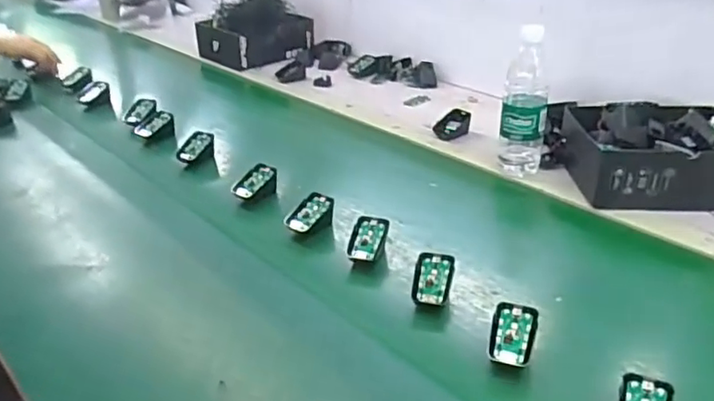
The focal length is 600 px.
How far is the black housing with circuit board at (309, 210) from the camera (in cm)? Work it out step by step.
Opposite edges: (330, 197), (295, 232)
Actual span ≈ 6.9 cm
Span in pixels = sqrt((330 - 295)^2 + (232 - 197)^2) = 49 px
Depth = focal length * actual span / span in pixels = 600 * 6.9 / 49 = 84.5 cm
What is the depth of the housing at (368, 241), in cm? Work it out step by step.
Opposite edges: (374, 217), (361, 261)
Actual span ≈ 5.9 cm
Span in pixels = sqrt((374 - 361)^2 + (261 - 217)^2) = 46 px
Depth = focal length * actual span / span in pixels = 600 * 5.9 / 46 = 77.0 cm
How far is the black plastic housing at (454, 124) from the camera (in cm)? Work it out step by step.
Opposite edges: (432, 126), (469, 126)
Actual span ≈ 6.6 cm
Span in pixels = 469 - 432 = 37 px
Depth = focal length * actual span / span in pixels = 600 * 6.6 / 37 = 107.0 cm
